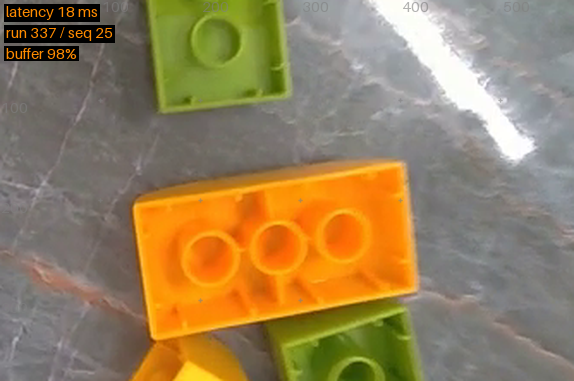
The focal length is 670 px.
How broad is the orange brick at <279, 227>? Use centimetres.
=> About 3.3 cm.
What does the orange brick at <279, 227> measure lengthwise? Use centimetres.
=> 6.4 cm.
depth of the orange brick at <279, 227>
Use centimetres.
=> It's 16.1 cm away.
